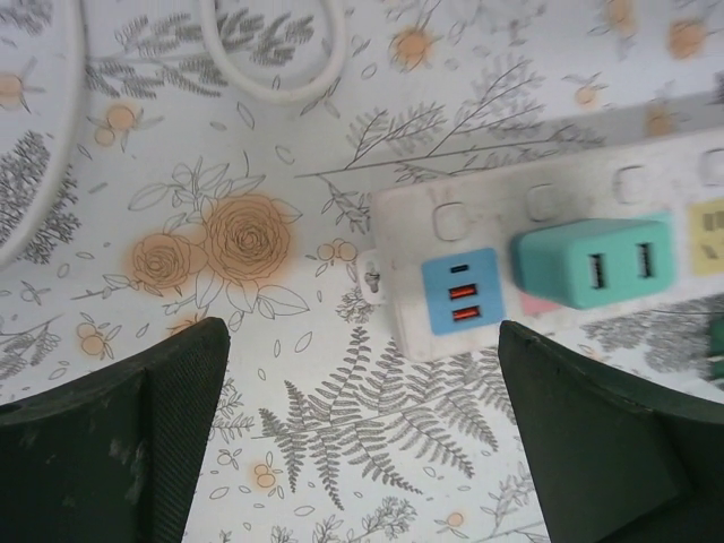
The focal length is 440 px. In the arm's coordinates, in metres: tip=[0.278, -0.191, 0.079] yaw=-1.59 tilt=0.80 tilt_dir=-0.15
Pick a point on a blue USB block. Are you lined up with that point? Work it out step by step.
Blue USB block: at (459, 291)
Where the gripper would land if it went straight down: (344, 298)
Error right in the picture ≈ 0.049 m
Error up in the picture ≈ 0.007 m
Picture right, in the arm's axes = (cos(yaw), sin(yaw)) = (cos(-1.59), sin(-1.59)) = (-0.019, -1.000)
Picture up, in the arm's axes = (-sin(yaw), cos(yaw)) = (1.000, -0.019)
Move = error right · picture right + error up · picture up = 0.049 · (-0.019, -1.000) + 0.007 · (1.000, -0.019) = (0.006, -0.049) m
Target = tip + move = (0.278, -0.191) + (0.006, -0.049) = (0.284, -0.240) m
Distance to move = √(0.006² + (-0.049)²) = 0.049 m
Lined up (within 0.02 m)? 0.049 ≥ 0.02, so no
